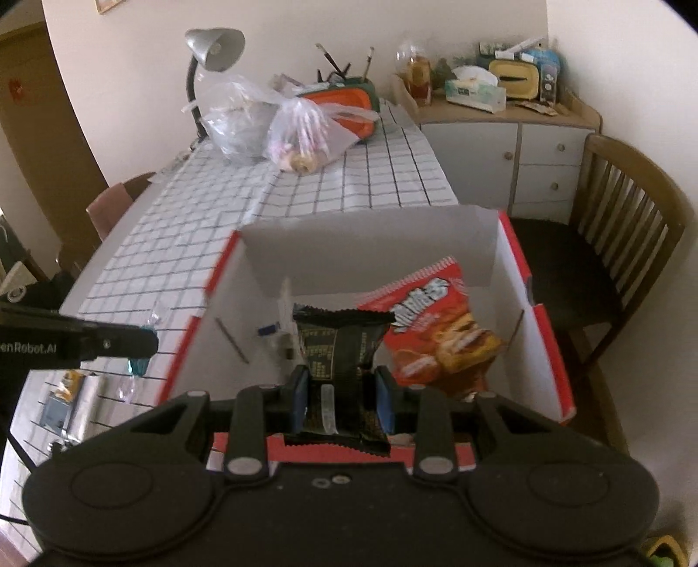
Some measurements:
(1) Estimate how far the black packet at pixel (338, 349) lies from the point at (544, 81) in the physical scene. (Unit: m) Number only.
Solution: 1.081
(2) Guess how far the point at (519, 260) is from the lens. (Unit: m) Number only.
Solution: 0.234
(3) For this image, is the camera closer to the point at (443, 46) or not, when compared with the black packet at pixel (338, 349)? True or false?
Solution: false
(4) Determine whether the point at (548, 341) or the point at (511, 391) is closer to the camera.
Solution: point at (548, 341)
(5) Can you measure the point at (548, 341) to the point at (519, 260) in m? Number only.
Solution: 0.078
